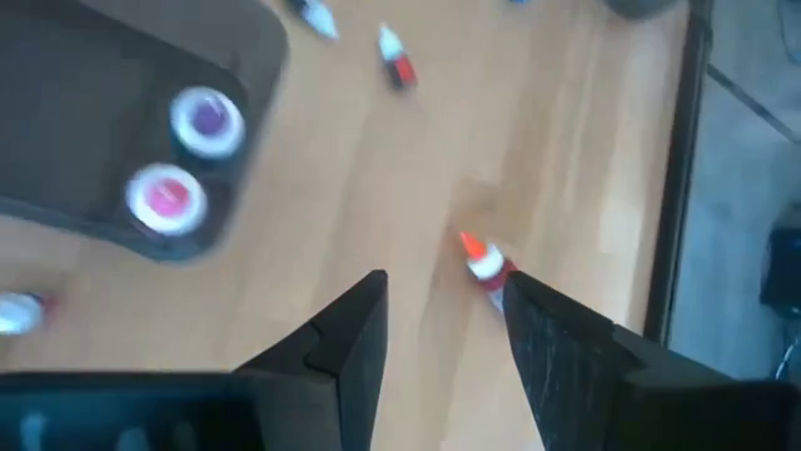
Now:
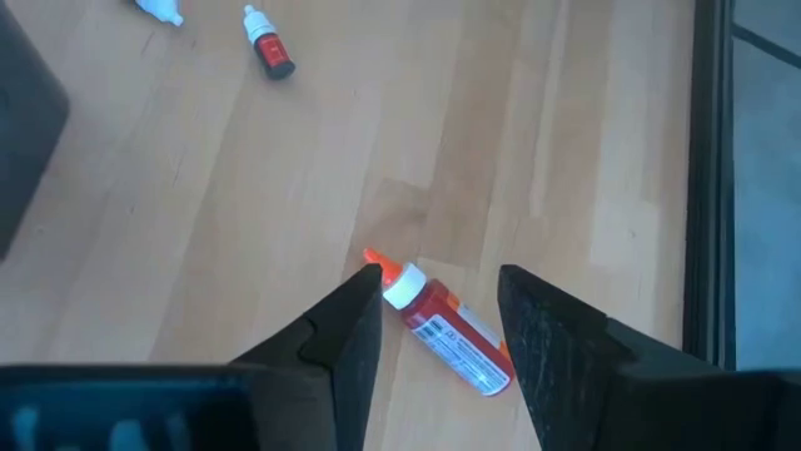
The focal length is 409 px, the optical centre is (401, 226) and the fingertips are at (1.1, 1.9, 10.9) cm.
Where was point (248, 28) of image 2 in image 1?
[384, 47]
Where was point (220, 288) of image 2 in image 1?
[355, 259]
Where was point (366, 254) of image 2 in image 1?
[458, 234]
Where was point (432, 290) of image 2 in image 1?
[507, 265]
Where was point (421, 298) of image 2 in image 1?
[500, 271]
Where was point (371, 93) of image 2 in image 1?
[465, 106]
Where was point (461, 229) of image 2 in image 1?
[517, 219]
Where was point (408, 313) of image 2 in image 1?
[487, 280]
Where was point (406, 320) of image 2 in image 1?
[484, 286]
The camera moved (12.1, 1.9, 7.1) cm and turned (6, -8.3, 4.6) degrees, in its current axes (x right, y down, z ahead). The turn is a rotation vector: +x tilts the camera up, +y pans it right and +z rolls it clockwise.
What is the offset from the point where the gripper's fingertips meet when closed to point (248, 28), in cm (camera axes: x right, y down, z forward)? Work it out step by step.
Same point in image 1: (384, 47)
Lens distortion: small
Corrected for the turn = (384, 47) rotated by (-6, 8.3, -4.6) degrees = (431, 95)
Shift in x = 431 − 248 = 183 px
Pixels from centre = 431 − 401 = 30 px
Depth = (focal length × move right − pixels from centre × move ahead) / shift = (409 × 12.1 − 30 × 7.1) / 183 = (4948.9 − 213) / 183 = 4735.9 / 183 = 25.9 cm
Right of the camera ≈ -9.8 cm
Down from the camera ≈ -12.7 cm
From the fingertips = (right, down, depth) − fingertips = (-9.8, -12.7, 25.9) − (1.1, 1.9, 10.9) = (-10.9, -14.6, 15.0) cm
Would the fingertips close on that exact spot? no
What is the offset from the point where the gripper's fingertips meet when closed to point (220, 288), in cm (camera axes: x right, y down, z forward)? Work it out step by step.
Same point in image 1: (355, 259)
Lens distortion: small
Corrected for the turn = (355, 259) rotated by (-6, 8.3, -4.6) degrees = (419, 304)
Shift in x = 419 − 220 = 199 px
Pixels from centre = 419 − 401 = 18 px
Depth = (focal length × move right − pixels from centre × move ahead) / shift = (409 × 12.1 − 18 × 7.1) / 199 = (4948.9 − 127.8) / 199 = 4821.1 / 199 = 24.2 cm
Right of the camera = (x − centre x) × depth / focal length = (220 − 401) × 24.2 / 409 = -10.7 cm
Down from the camera = (y − centre y) × depth / focal length = (288 − 226) × 24.2 / 409 = 3.7 cm
From the fingertips = (right, down, depth) − fingertips = (-10.7, 3.7, 24.2) − (1.1, 1.9, 10.9) = (-11.8, 1.8, 13.3) cm
Would the fingertips close on that exact spot? no
